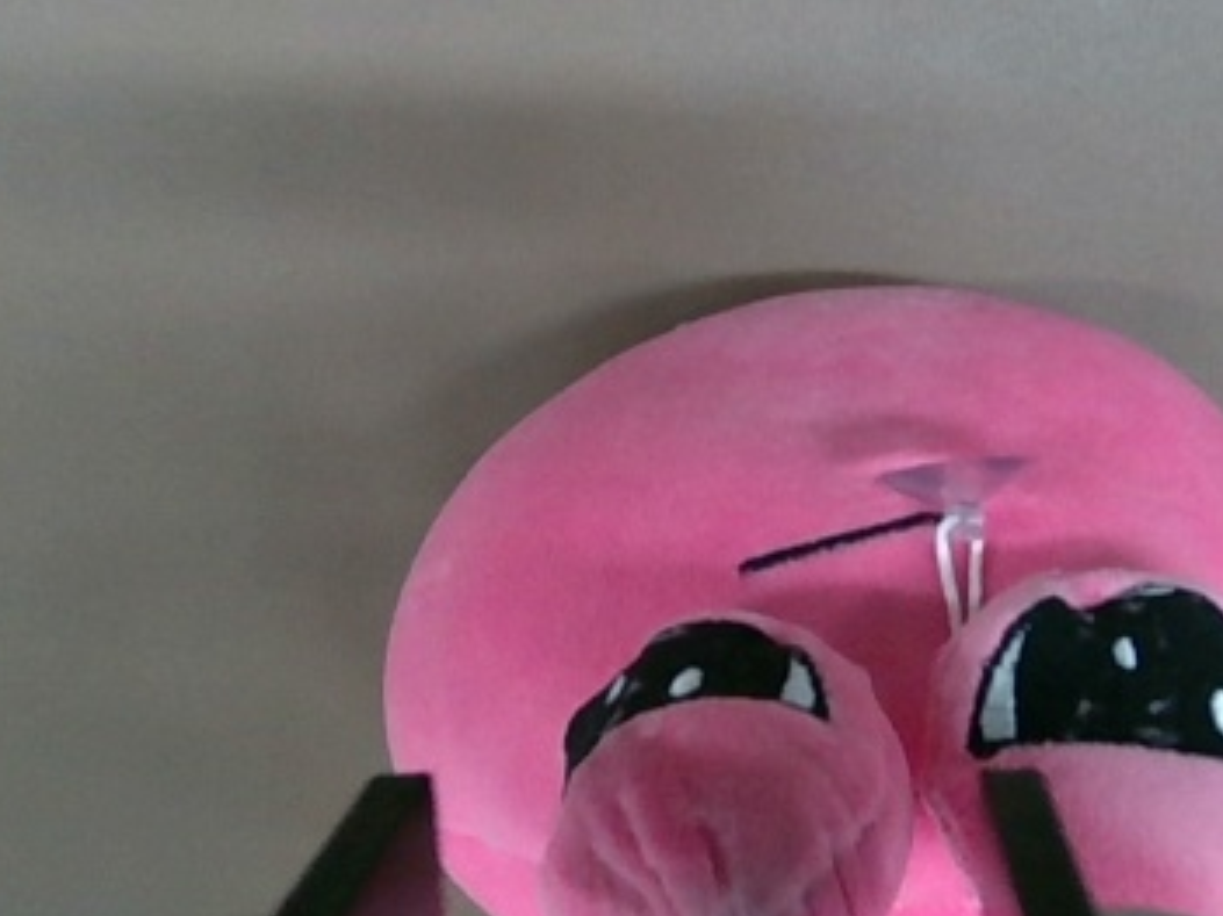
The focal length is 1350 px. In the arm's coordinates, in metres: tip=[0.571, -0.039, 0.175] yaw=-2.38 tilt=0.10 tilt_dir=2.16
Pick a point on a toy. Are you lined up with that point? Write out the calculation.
Toy: at (837, 555)
Where the gripper would land: (707, 826)
Error right in the picture ≈ 0.018 m
Error up in the picture ≈ 0.008 m
Picture right, in the arm's axes = (cos(yaw), sin(yaw)) = (cos(-2.38), sin(-2.38)) = (-0.724, -0.690)
Picture up, in the arm's axes = (-sin(yaw), cos(yaw)) = (0.690, -0.724)
Move = error right · picture right + error up · picture up = 0.018 · (-0.724, -0.690) + 0.008 · (0.690, -0.724) = (-0.008, -0.018) m
Target = tip + move = (0.571, -0.039) + (-0.008, -0.018) = (0.563, -0.057) m
Length of the move = √((-0.008)² + (-0.018)²) = 0.01970 m
Lined up (within 0.02 m)? 0.01970 < 0.02, so yes
